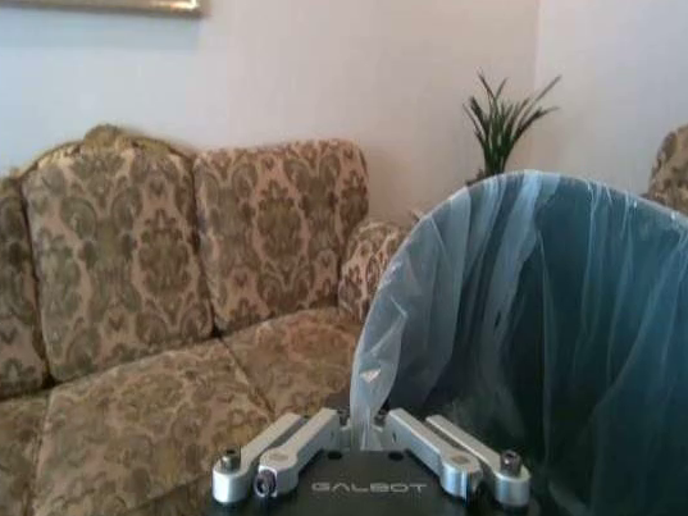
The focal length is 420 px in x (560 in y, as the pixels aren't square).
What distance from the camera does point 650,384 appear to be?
236 mm

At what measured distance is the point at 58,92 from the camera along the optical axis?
4.939 feet

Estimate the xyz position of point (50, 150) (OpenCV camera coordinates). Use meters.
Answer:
(-1.060, -0.291, 1.466)

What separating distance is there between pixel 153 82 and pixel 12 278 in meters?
0.756

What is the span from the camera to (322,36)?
2.011 metres

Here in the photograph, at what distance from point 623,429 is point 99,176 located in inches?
60.57

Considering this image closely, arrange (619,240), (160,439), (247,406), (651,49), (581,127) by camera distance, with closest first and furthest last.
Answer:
(619,240) < (160,439) < (247,406) < (651,49) < (581,127)

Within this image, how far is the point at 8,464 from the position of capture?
98.5cm

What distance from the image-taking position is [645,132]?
2.337 m

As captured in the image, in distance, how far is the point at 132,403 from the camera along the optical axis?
116.3cm

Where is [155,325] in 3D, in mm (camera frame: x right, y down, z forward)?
(-666, 179, 1442)

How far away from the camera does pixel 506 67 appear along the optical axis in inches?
106.26

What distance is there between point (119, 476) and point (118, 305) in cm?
58.9

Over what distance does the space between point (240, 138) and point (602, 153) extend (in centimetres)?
214.8

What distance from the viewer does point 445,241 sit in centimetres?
24.1

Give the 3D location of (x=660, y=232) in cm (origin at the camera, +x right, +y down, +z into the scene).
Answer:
(17.1, -1.0, 22.8)

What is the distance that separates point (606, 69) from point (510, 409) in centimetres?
277.8

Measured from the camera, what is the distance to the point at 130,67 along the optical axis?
1.615 metres

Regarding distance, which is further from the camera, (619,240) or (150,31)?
(150,31)

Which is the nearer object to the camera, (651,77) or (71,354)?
(71,354)

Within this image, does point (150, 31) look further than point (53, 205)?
Yes

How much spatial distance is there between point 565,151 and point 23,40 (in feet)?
9.500

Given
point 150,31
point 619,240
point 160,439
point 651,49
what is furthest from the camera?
point 651,49
